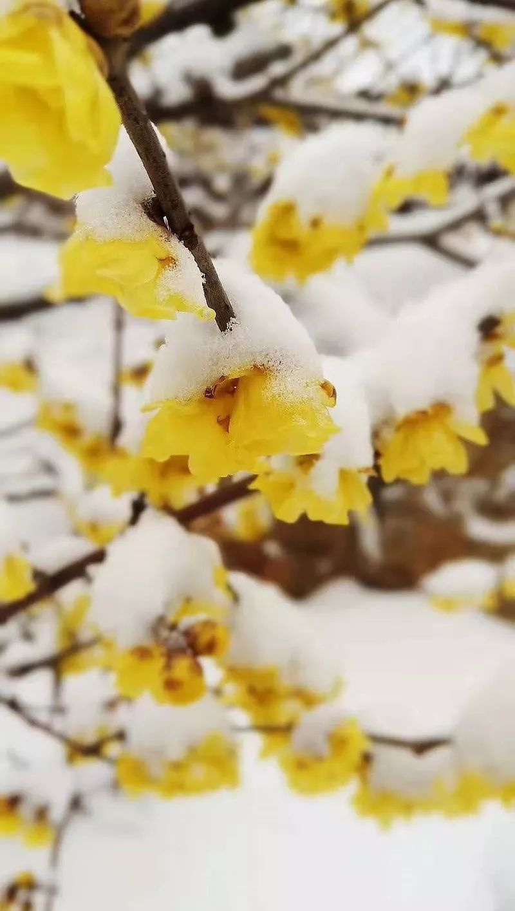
1. Depth reading at the brown branch near (x=164, y=181)?
Options: 0.039 m | 0.089 m | 0.059 m
0.089 m
2. Tell me the actual length of the yellow flower near (x=241, y=423).
Options: 0.027 m | 0.013 m
0.027 m
